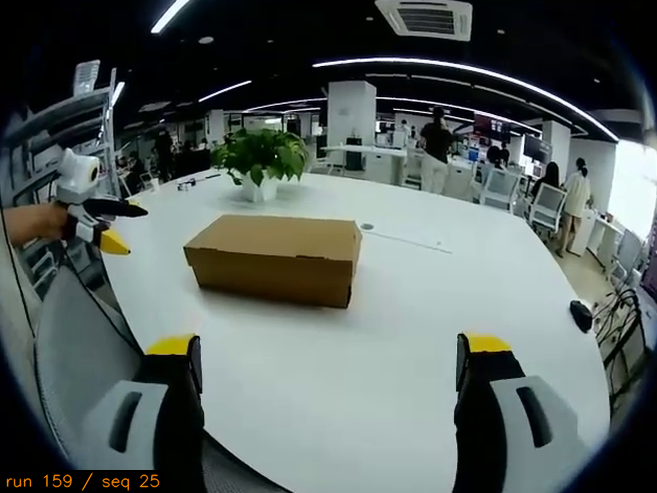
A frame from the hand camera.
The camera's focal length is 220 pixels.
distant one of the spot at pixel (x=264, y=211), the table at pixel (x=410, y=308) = spot at pixel (x=264, y=211)
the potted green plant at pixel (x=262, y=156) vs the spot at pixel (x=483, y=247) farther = potted green plant at pixel (x=262, y=156)
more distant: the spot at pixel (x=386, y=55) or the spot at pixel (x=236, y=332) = spot at pixel (x=386, y=55)
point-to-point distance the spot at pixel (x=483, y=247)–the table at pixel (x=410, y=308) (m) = 0.376
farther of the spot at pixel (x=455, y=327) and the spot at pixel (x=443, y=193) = spot at pixel (x=443, y=193)
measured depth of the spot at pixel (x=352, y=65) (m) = 3.695
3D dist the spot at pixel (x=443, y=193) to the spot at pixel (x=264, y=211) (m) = 2.641
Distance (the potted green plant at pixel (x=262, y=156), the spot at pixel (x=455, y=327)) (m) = 0.748
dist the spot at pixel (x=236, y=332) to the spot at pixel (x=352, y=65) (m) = 5.430
